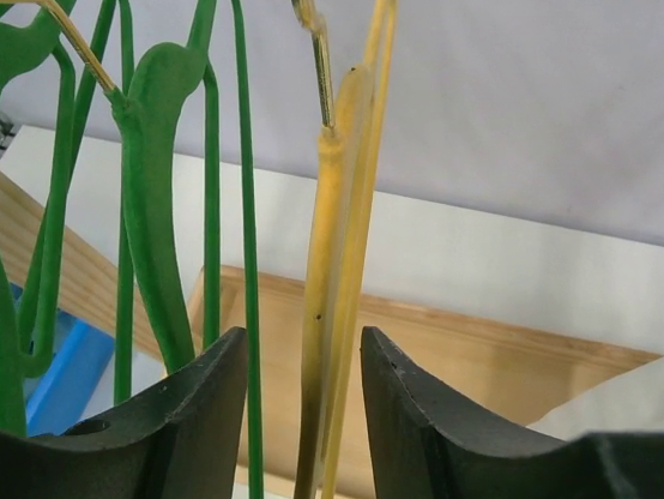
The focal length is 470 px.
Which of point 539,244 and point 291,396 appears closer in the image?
point 291,396

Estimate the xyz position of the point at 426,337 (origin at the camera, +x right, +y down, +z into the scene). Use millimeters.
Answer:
(116, 109, 582)

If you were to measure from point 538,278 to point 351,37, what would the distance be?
377 millimetres

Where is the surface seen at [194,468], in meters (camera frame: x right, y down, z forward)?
(-0.023, 0.036, 0.075)

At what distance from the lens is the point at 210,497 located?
8.6 cm

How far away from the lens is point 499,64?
458 mm

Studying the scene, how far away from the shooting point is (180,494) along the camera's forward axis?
6.7 cm

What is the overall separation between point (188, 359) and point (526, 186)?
22.04 inches

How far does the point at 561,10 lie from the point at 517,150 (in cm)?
17.6

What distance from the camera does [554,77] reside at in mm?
456

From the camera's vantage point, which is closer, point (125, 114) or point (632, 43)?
point (125, 114)

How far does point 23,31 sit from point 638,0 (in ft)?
1.39

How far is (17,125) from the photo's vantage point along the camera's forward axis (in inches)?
31.88

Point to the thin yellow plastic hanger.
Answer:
(333, 253)

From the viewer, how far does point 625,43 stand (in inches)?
16.13

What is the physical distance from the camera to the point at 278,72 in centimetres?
54.5

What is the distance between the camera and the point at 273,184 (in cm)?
70.6

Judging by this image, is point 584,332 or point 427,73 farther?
point 584,332
